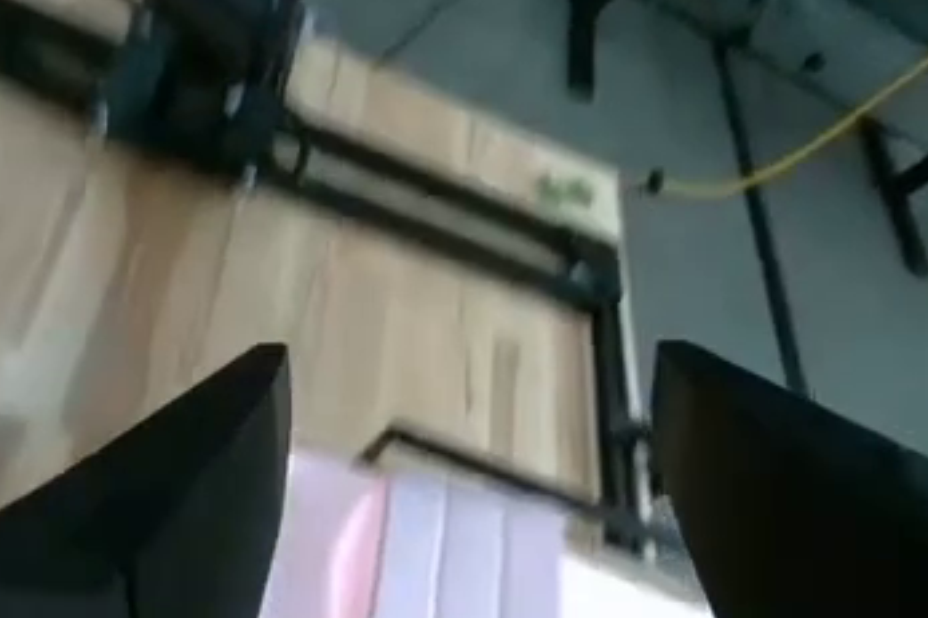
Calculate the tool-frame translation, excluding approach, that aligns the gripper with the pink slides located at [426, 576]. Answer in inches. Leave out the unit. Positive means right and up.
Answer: -0.1, -7.7
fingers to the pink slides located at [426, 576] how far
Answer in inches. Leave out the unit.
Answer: 10.3
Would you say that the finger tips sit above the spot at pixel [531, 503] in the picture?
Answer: yes
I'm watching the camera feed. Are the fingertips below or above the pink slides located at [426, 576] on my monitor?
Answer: above
